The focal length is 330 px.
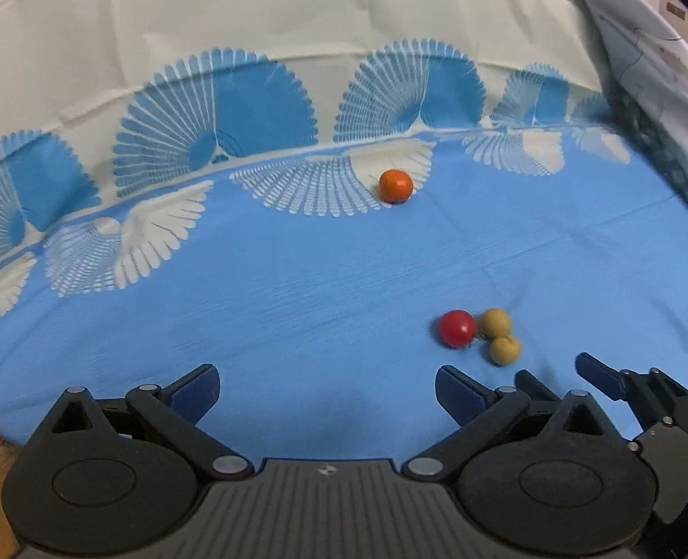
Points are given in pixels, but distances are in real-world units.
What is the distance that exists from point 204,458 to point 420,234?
0.313 m

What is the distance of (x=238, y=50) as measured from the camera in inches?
12.36

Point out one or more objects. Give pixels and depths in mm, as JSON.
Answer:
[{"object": "blue sheet", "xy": [294, 293], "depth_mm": 293}, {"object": "pale backrest cloth", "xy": [294, 43], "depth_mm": 335}]

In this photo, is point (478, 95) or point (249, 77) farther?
point (478, 95)

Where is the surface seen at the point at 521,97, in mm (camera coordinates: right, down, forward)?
(338, -345, 496)

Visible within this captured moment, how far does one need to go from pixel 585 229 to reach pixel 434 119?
0.281m

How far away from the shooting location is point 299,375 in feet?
0.805

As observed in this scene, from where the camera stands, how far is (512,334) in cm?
26.7

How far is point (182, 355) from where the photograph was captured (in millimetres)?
252

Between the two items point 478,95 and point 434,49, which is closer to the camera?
point 434,49

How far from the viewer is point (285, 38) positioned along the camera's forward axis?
327 mm

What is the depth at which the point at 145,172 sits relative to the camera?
0.348 meters

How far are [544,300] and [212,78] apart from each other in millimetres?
440

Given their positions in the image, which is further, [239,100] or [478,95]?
[478,95]

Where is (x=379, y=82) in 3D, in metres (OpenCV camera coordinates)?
(0.052, -0.276, 0.405)

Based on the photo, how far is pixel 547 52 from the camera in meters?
0.445

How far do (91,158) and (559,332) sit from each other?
55.3cm

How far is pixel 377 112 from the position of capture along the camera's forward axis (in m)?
0.434
